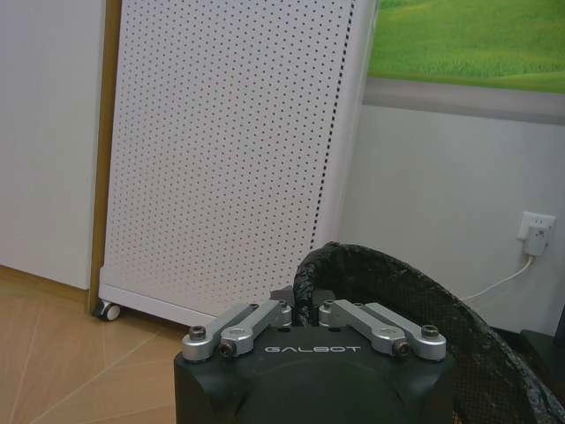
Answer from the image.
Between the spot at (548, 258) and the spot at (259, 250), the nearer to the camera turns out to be the spot at (259, 250).
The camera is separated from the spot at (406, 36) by 106.6 cm.
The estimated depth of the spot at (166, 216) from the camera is 82.1 cm.
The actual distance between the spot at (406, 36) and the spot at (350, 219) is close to 59.8 cm.
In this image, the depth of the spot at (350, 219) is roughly 118.9 cm.
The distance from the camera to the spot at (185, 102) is 76.8 cm.
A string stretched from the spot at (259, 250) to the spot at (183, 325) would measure 35.8 cm.
